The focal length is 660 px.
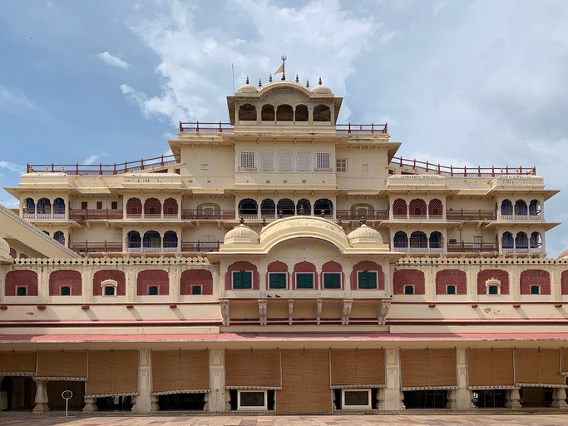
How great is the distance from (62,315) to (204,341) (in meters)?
7.63

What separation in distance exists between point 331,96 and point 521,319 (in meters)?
23.6

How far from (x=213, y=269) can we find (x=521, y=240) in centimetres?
2724

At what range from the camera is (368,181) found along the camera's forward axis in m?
50.8

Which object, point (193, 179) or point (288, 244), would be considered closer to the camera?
point (288, 244)

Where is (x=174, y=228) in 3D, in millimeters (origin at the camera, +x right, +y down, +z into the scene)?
(-8070, 1131, 48990)

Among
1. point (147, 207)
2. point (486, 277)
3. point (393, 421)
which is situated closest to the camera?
point (393, 421)

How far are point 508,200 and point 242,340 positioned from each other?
28273 mm

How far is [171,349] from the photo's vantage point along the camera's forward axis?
32.2 metres

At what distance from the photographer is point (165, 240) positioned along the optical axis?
49411mm

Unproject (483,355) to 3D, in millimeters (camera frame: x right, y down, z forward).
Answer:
(9978, 7131, 32988)

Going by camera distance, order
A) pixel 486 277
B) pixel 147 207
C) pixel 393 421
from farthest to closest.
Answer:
1. pixel 147 207
2. pixel 486 277
3. pixel 393 421

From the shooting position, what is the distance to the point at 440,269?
114 feet

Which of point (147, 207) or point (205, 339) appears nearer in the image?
point (205, 339)

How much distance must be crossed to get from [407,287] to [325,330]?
487cm

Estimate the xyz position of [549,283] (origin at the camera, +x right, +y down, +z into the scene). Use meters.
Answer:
(14.00, 3.71, 34.75)

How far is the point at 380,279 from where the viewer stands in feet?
109

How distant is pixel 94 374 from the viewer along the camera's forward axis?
31.9 metres

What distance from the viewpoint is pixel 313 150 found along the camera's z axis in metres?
49.8

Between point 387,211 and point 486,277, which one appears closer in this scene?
point 486,277

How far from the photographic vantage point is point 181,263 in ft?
112

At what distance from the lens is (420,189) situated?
1941 inches

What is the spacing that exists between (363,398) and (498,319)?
321 inches
